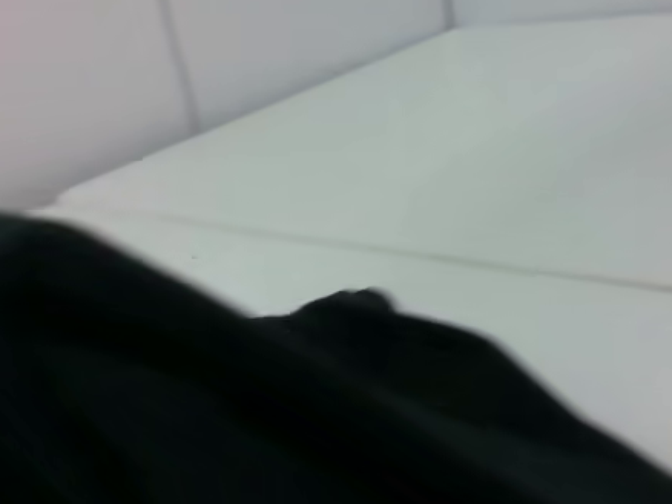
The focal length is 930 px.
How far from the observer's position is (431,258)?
0.501 meters

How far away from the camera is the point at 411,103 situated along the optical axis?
85.2 cm

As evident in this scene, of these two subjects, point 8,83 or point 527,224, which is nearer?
point 527,224

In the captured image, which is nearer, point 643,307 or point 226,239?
point 643,307

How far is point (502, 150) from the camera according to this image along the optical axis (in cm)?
66.0

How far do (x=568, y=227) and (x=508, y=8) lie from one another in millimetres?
655

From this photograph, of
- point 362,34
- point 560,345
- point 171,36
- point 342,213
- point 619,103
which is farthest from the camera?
point 362,34

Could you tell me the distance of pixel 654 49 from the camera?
2.781 ft

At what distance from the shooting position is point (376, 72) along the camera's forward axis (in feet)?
3.334

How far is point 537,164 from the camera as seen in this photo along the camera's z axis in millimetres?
613

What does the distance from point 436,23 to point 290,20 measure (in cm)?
22.7

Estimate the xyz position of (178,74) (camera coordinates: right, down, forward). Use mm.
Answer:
(-150, -171, 904)

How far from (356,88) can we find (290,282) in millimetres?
493

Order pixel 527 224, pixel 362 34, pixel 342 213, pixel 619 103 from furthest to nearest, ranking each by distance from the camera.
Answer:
pixel 362 34 → pixel 619 103 → pixel 342 213 → pixel 527 224

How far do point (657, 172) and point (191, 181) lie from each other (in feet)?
1.223

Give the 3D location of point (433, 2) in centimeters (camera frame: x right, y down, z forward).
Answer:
(11.8, -30.3, 111.7)

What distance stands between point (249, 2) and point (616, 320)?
0.652 metres

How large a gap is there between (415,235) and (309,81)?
1.672 ft

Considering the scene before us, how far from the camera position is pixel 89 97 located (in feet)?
2.786

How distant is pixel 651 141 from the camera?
60.9cm

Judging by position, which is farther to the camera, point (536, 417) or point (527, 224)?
point (527, 224)

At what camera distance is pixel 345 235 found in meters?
0.564

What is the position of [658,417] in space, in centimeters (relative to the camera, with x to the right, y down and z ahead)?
(11.2, 5.8, 31.9)
